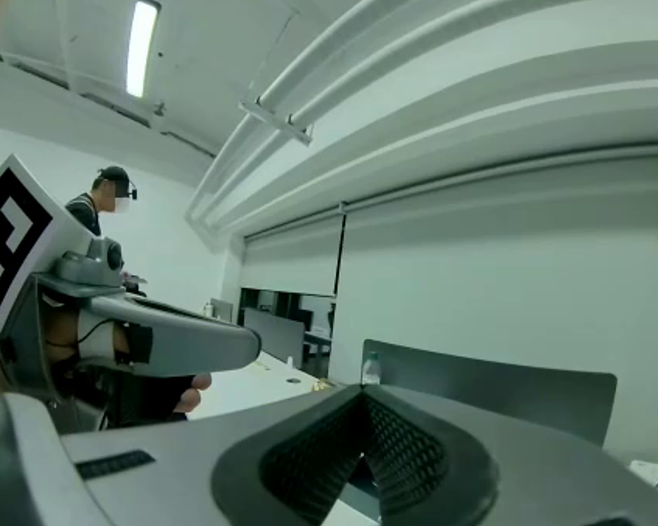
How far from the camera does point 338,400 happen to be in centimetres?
9.3

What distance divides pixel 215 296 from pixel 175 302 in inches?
23.21

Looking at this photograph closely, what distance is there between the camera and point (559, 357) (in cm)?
53.3

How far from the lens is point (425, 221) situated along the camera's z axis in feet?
3.605

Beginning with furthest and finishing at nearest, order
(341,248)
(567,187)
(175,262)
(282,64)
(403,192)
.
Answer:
(175,262) > (282,64) > (341,248) > (403,192) > (567,187)

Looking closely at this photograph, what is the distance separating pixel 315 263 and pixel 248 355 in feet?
5.276

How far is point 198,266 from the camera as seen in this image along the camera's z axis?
314.3 centimetres

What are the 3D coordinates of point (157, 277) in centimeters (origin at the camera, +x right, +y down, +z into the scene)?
(-223.5, 17.2, 279.7)

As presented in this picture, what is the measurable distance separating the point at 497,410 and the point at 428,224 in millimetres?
860

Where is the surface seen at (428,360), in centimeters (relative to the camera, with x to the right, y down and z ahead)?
(31.3, 31.5, 66.9)

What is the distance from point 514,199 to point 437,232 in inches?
14.80

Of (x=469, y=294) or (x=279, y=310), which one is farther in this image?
(x=279, y=310)

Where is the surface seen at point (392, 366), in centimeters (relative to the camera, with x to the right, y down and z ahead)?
(22.0, 37.2, 76.8)

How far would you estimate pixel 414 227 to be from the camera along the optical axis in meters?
1.140

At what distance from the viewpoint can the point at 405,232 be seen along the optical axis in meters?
1.182

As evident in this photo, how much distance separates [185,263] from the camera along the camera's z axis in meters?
3.046

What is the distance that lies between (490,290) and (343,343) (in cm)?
89.0

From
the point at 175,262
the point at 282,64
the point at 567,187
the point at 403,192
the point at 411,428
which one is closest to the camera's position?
the point at 411,428

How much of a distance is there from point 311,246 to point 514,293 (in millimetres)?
1417

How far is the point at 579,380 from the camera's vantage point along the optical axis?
33.1cm

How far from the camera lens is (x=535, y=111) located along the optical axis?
0.567m

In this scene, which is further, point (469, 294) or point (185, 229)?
point (185, 229)

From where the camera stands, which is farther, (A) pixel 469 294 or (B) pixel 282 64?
(B) pixel 282 64
